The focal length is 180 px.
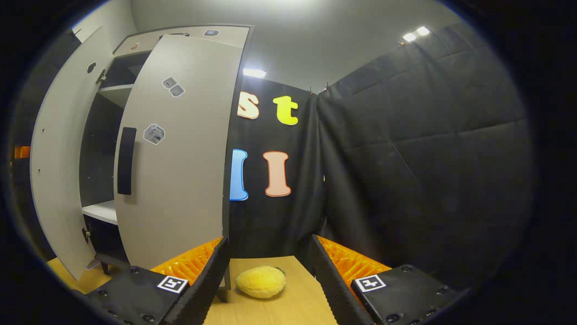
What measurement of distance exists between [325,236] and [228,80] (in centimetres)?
104.4

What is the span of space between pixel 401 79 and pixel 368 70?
10.11 inches

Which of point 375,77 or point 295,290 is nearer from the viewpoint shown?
point 295,290

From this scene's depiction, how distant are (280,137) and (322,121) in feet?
1.118

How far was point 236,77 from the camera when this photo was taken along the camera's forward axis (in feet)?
1.221

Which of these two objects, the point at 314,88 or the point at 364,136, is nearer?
the point at 364,136

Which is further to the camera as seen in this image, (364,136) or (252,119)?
(252,119)

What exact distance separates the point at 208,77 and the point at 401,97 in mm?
775

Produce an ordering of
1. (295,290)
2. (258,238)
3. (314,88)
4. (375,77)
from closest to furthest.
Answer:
(295,290)
(375,77)
(258,238)
(314,88)

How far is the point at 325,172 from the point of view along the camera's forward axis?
107.0cm

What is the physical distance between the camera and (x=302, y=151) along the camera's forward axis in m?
1.107

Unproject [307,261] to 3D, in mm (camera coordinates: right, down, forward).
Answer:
(146, 744, 981)

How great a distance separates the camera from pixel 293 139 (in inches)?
43.12

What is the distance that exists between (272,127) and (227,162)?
0.729 metres

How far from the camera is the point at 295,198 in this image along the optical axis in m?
1.022

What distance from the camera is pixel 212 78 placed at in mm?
341

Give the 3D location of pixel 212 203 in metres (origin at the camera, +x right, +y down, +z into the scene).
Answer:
(-0.158, 0.099, 0.332)

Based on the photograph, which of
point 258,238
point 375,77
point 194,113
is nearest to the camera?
point 194,113

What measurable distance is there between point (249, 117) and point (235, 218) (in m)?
0.652

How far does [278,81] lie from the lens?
4.111ft

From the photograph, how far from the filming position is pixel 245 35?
392 mm

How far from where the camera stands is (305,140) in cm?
113.1

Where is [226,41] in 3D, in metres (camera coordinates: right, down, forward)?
(-0.165, -0.398, 0.363)
